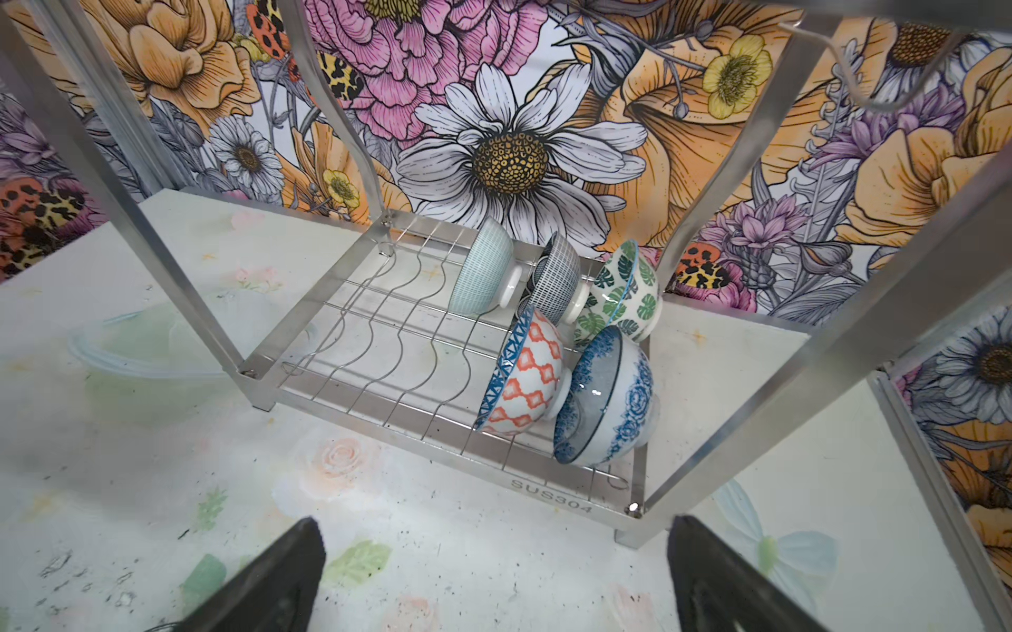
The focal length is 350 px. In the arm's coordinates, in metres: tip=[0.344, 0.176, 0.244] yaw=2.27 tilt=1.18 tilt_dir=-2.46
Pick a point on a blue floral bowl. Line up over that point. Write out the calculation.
Blue floral bowl: at (606, 422)
Spot straight below the gripper: (479, 620)
Gap right in the picture ≈ 0.085 m
Gap up in the picture ≈ 0.095 m
Picture right, in the arm's axes = (cos(yaw), sin(yaw)) = (cos(2.27), sin(2.27)) = (-0.644, 0.765)
Picture up, in the arm's axes = (-sin(yaw), cos(yaw)) = (-0.765, -0.644)
Move = gap right × picture right + gap up × picture up = 0.085 × (-0.644, 0.765) + 0.095 × (-0.765, -0.644) = (-0.127, 0.004) m
Target = tip + move = (0.344, 0.176) + (-0.127, 0.004) = (0.217, 0.180) m
Distance to move = √((-0.127)² + 0.004²) = 0.127 m
Lined up already (within 0.02 m)? 0.127 ≥ 0.02, so no
